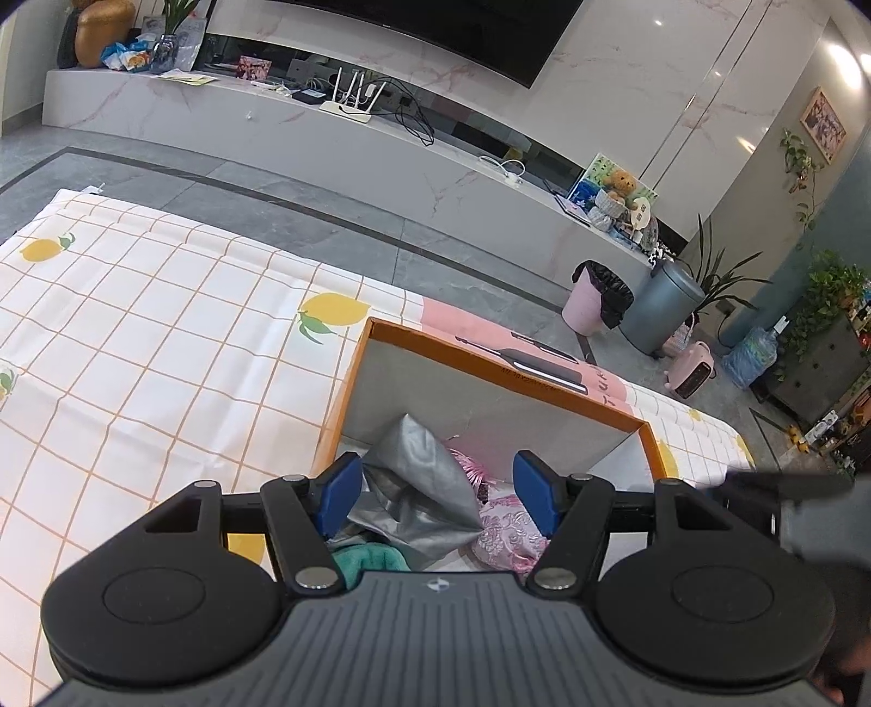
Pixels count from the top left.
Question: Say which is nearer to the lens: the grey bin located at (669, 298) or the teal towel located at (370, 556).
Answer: the teal towel

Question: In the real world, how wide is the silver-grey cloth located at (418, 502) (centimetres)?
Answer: about 8.8 cm

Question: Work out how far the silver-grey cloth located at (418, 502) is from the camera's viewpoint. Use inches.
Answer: about 9.9 in

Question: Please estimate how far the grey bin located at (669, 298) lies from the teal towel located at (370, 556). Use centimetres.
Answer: about 171.5 cm

